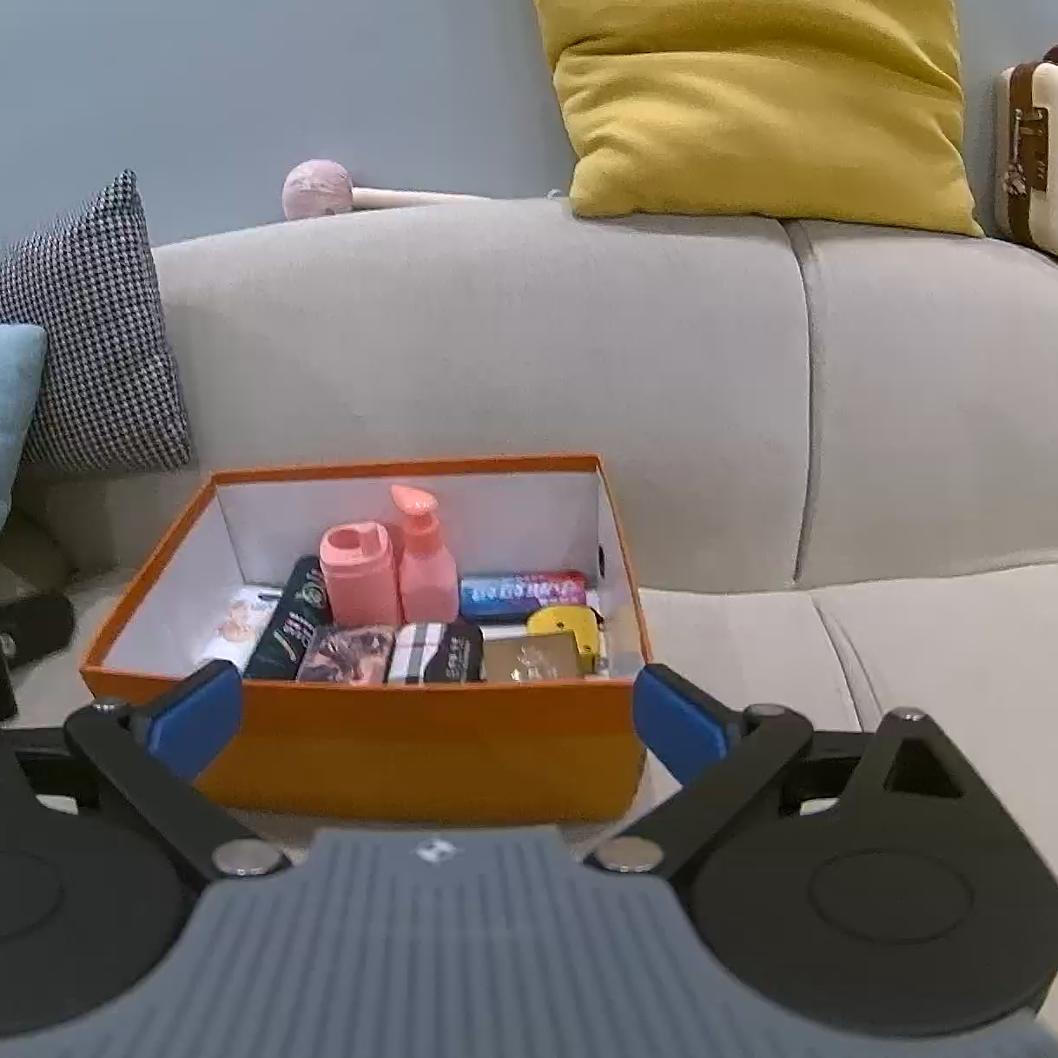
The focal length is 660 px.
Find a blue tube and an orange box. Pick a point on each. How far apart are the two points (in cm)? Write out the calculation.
Blue tube: pixel (521, 594), depth ≈ 47.8 cm
Orange box: pixel (417, 746), depth ≈ 30.0 cm
Gap across the image ≈ 8.6 cm
Depth gap = 47.8 − 30.0 = 17.8 cm
Straight-line distance = √(gap across the image² + depth gap²) = √(8.6² + 17.8²) = 19.8 cm
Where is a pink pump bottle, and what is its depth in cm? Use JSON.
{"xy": [427, 568], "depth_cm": 45.5}
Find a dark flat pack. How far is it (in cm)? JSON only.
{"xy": [291, 633], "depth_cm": 44.0}
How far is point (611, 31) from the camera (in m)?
0.373
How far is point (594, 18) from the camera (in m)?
0.372
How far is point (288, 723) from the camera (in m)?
0.302
